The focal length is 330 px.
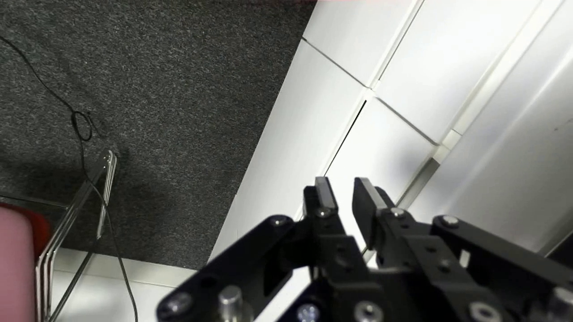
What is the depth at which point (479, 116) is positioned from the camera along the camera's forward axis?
0.297m

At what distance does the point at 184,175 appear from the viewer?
1392 millimetres

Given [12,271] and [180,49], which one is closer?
[12,271]

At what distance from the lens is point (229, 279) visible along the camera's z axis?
0.094m

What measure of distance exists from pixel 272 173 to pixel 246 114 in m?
0.363

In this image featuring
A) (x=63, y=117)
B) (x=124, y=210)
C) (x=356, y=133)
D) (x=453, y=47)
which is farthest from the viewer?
(x=124, y=210)

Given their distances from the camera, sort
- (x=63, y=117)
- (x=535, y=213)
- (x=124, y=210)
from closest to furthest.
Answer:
(x=535, y=213)
(x=63, y=117)
(x=124, y=210)

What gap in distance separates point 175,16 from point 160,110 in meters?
0.342

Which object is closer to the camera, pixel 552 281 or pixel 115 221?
pixel 552 281

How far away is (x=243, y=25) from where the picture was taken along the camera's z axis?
3.580ft

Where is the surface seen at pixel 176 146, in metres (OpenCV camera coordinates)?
(-0.449, -0.063, 1.309)

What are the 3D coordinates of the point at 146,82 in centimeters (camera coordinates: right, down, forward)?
(-50.0, -28.4, 115.7)

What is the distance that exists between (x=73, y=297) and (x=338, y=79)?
148.1 centimetres

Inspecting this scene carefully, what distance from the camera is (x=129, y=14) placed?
1.037 metres

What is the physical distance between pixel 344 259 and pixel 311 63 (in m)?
0.888

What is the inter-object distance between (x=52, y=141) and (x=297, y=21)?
3.312 ft

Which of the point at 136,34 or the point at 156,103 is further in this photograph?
the point at 156,103

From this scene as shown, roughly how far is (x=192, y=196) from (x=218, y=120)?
393mm

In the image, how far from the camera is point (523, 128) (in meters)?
0.265

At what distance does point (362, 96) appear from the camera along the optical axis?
1.831 ft

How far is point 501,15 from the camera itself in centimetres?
30.8

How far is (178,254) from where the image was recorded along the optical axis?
1.635m

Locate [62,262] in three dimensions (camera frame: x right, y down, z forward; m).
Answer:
(-1.032, 0.457, 1.497)
